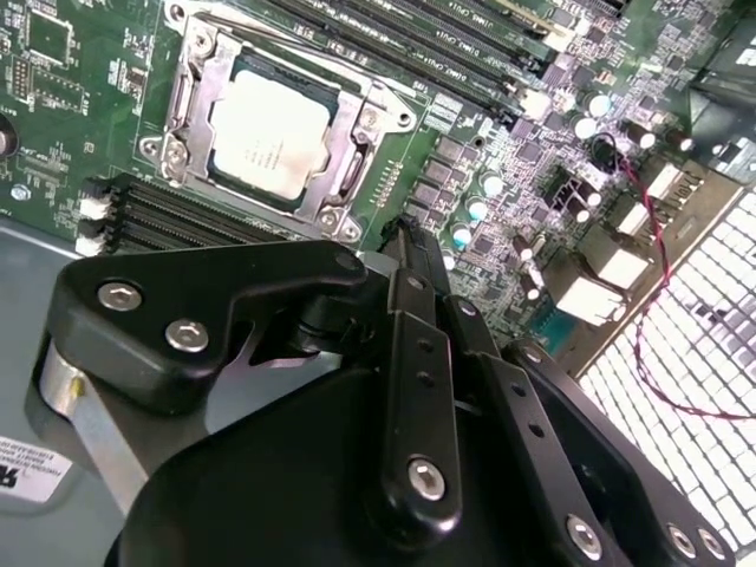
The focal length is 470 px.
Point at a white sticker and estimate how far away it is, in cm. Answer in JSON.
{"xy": [32, 471], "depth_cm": 14.4}
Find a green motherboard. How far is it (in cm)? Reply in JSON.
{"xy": [442, 112], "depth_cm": 19.0}
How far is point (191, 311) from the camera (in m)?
0.078
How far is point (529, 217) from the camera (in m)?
0.212
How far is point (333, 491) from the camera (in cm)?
6.5
